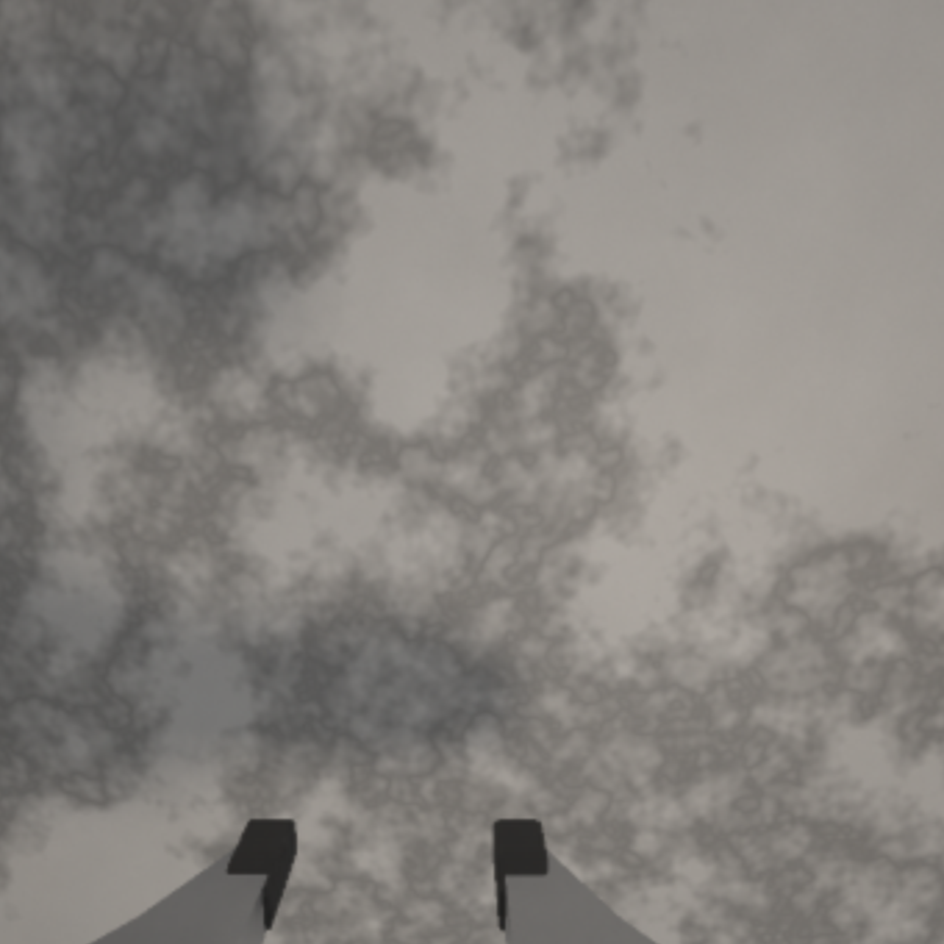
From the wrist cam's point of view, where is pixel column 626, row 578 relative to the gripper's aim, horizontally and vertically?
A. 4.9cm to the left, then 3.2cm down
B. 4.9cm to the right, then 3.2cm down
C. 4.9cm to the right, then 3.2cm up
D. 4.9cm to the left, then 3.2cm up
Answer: C.
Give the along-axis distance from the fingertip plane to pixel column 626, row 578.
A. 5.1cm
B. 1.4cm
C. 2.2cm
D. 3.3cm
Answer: A.
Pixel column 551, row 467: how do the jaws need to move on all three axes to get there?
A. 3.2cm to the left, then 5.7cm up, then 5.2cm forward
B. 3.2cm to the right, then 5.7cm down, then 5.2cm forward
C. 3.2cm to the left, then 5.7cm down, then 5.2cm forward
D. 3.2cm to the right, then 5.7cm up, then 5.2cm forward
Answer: D.
